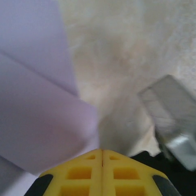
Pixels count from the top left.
How far from the overlapping paper folds located at column 22, row 102 is the point at column 146, row 173, in cm? 6.9
How far away does the point at column 132, row 14 sit from the point where this was shot, in cm? 15.6
Distance between the point at column 132, row 14 and the point at column 19, row 113 please
(Unit: cm) 13.7
Tell me the distance from the camera to the overlapping paper folds located at column 22, row 102. (Unit: cm) 8.5
What depth does the camera see the point at column 79, row 17 at, in cm? 10.8
What's the camera depth reading for the point at column 137, row 72, in cm? 17.6
What's the depth of the point at column 92, row 68 in this frame, in cm? 12.2
